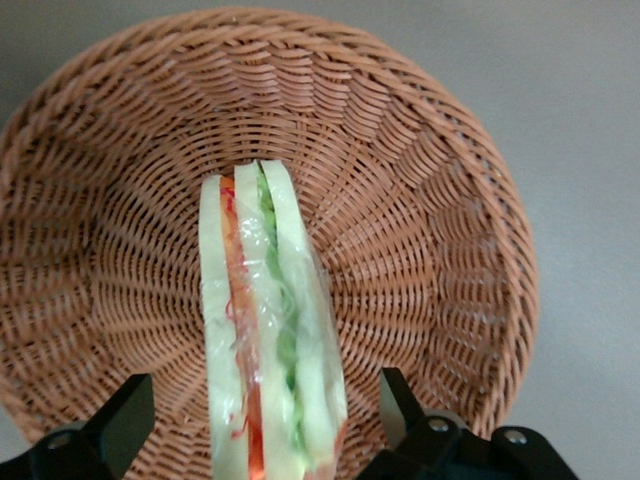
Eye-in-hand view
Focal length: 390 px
Depth reading at pixel (352, 75)? Report lengths in centimeters.

Approximately 18.2cm.

How far off is pixel (454, 243) from whoever took this picture? Report lengths in centimeters.

Roughly 21.8cm from the viewpoint.

how far away is pixel (284, 186) from the camera in this shot
Report lengths in centimeters.

About 19.2cm from the camera.

closer one? pixel (332, 265) / pixel (244, 249)

That's pixel (244, 249).

